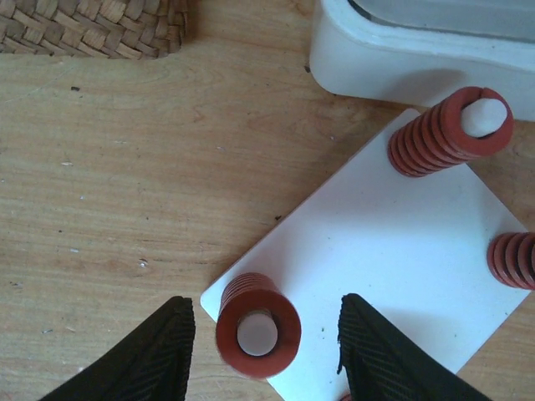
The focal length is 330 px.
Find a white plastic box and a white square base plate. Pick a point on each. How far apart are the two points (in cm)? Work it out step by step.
White plastic box: pixel (399, 54), depth ≈ 13.7 cm
White square base plate: pixel (396, 240), depth ≈ 17.4 cm
Offset across the image ≈ 8.5 cm
Depth offset = 17.4 - 13.7 = 3.7 cm
Straight-line distance = √(offset across the image² + depth offset²) = √(8.5² + 3.7²) = 9.3 cm
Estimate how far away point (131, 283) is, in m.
0.175
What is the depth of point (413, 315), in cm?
17.0
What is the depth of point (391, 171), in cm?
17.8
